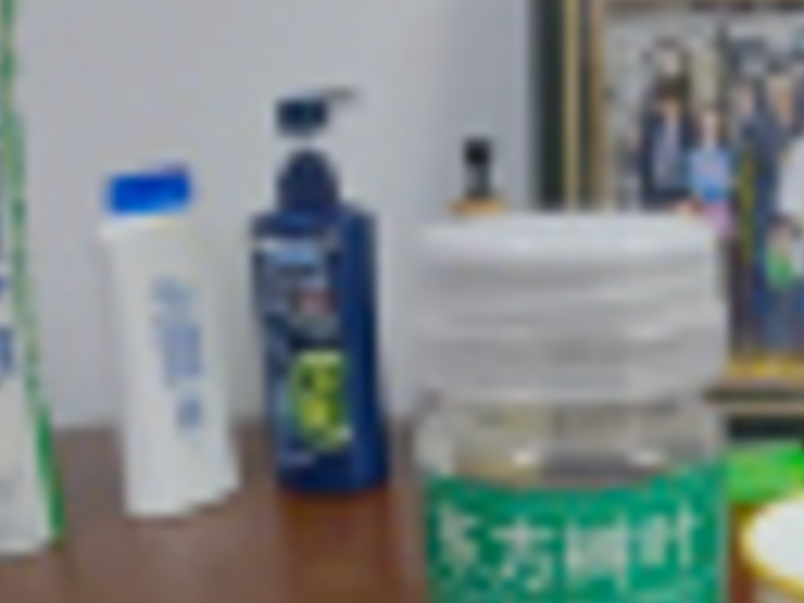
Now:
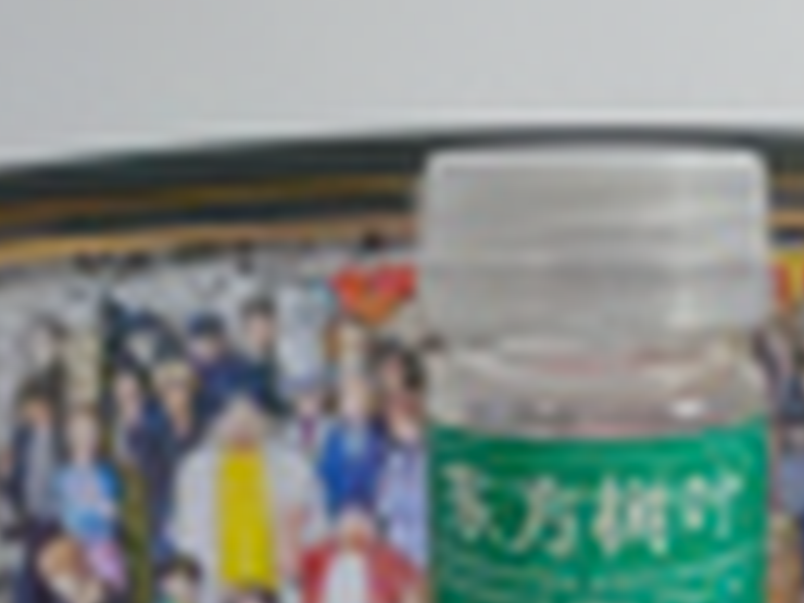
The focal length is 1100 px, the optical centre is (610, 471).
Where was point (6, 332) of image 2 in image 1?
[634, 49]
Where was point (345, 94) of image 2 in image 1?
out of view
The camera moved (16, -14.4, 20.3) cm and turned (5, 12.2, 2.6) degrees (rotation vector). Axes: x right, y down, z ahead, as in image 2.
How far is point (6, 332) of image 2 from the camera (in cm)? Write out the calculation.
Match in image 1: (634, 49)
Lens distortion: too large to triangulate
Depth ~ 48.4 cm
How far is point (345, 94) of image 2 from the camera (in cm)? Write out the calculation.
Match in image 1: out of view, so can't triangulate
Depth ~ 53.7 cm
